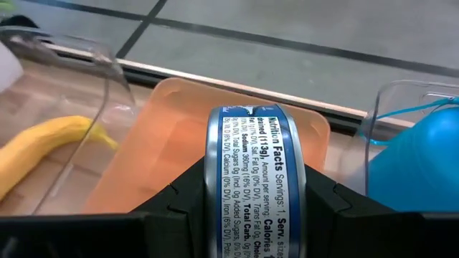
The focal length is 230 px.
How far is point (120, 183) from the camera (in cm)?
23.2
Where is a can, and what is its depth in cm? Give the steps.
Pixel: (254, 168)
Edge pixels: (205, 181), (305, 181)
Span in pixels = 305 - 205 = 100 px
Actual span ≈ 3.3 cm
Distance = focal length · actual span / span in pixels = 230 · 3.3 / 100 = 7.6 cm
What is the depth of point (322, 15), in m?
1.69
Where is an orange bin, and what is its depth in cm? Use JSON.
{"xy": [163, 146], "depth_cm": 29.0}
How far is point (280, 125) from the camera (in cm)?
9.0
